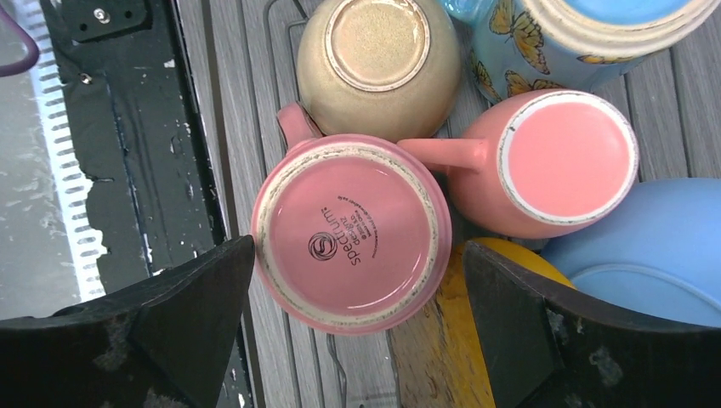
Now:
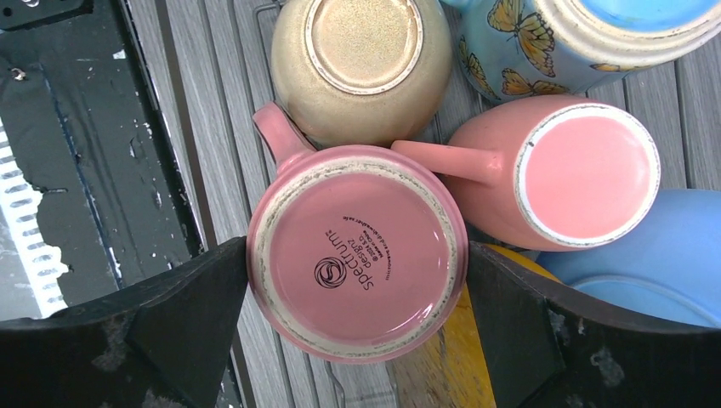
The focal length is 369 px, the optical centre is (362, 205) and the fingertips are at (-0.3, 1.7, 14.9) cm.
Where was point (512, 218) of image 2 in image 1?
[498, 200]
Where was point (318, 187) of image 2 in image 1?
[317, 167]
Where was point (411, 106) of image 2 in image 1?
[419, 105]
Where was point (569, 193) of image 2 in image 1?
[550, 174]
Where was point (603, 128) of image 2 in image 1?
[580, 113]
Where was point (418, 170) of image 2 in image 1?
[407, 157]
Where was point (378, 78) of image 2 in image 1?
[388, 77]
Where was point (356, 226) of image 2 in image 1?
[349, 205]
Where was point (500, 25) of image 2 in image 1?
[498, 28]
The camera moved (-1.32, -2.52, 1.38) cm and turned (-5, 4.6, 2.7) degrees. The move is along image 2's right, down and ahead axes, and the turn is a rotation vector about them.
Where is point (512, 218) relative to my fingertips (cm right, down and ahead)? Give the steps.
In image 1: (498, 200)
Lens distortion: small
With the camera's turn undone = (498, 200) rotated by (5, -4.6, -2.7) degrees = (465, 163)
Parallax in y = 163 − 218 = -55 px
Pixels from centre = 163 − 205 = -42 px
Depth = (focal length × move down − pixels from centre × move ahead) / parallax = (369 × (-2.52) − (-42) × 1.38) / (-55) = (-929.88 − (-57.96)) / (-55) = -871.92 / (-55) = 15.9 cm
Right of the camera = (x − centre x) × depth / focal length = (512 − 362) × 15.9 / 369 = 6.5 cm
Down from the camera = (y − centre y) × depth / focal length = (218 − 205) × 15.9 / 369 = 0.6 cm
From the fingertips = (right, down, depth) − fingertips = (6.5, 0.6, 15.9) − (-0.3, 1.7, 14.9) = (6.8, -1.1, 1.0) cm
Between the fingers? no
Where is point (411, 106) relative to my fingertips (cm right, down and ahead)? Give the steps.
In image 1: (419, 105)
Lens distortion: small
With the camera's turn undone = (419, 105) rotated by (5, -4.6, -2.7) degrees = (385, 69)
Parallax in y = 69 − 106 = -37 px
Pixels from centre = 69 − 205 = -136 px
Depth = (focal length × move down − pixels from centre × move ahead) / parallax = (369 × (-2.52) − (-136) × 1.38) / (-37) = (-929.88 − (-187.68)) / (-37) = -742.2 / (-37) = 20.1 cm
Right of the camera = (x − centre x) × depth / focal length = (411 − 362) × 20.1 / 369 = 2.7 cm
Down from the camera = (y − centre y) × depth / focal length = (106 − 205) × 20.1 / 369 = -5.4 cm
From the fingertips = (right, down, depth) − fingertips = (2.7, -5.4, 20.1) − (-0.3, 1.7, 14.9) = (3.0, -7.1, 5.2) cm
Between the fingers? no
